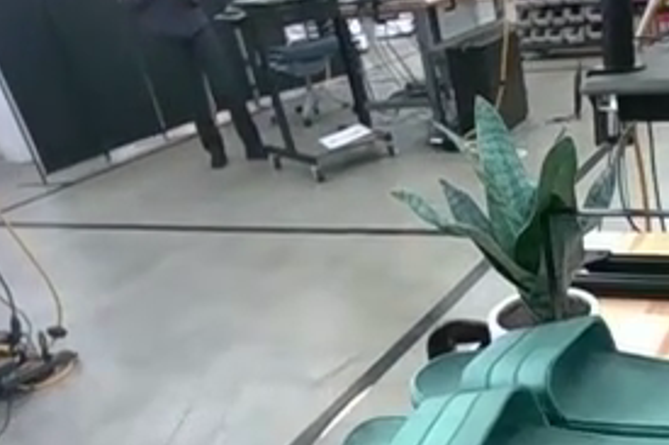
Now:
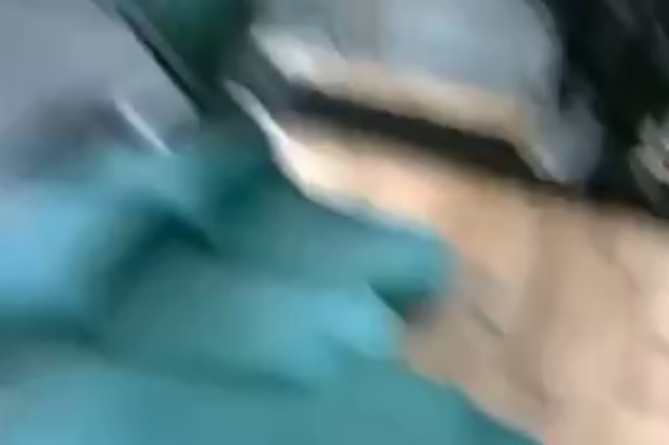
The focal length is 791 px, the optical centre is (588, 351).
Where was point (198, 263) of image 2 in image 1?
[550, 432]
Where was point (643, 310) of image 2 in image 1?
out of view
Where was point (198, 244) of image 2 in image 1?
[549, 415]
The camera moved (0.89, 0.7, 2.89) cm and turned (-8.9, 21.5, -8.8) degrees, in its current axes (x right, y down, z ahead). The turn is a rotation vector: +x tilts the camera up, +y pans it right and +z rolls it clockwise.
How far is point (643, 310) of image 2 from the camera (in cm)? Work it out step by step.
In image 1: out of view, so can't triangulate
Estimated depth ≈ 69.1 cm
